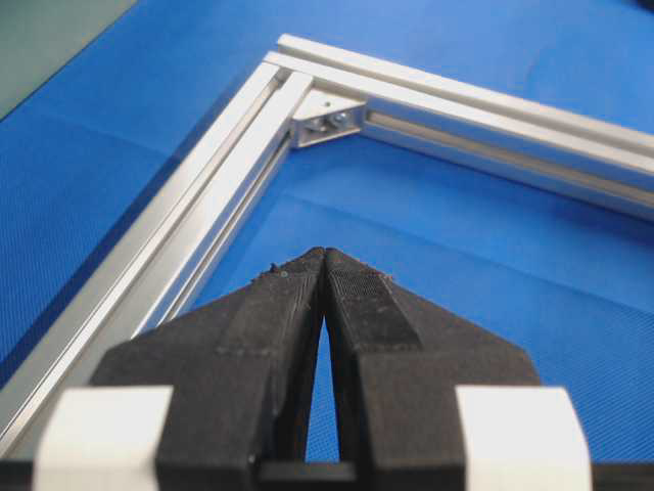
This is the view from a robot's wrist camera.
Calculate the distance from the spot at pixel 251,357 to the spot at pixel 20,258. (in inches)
8.7
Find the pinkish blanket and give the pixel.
Not in frame.
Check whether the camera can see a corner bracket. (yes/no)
Yes.
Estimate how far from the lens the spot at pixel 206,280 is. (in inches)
10.5
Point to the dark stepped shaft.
Dark stepped shaft not visible.
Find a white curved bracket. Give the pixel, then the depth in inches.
Not in the image.
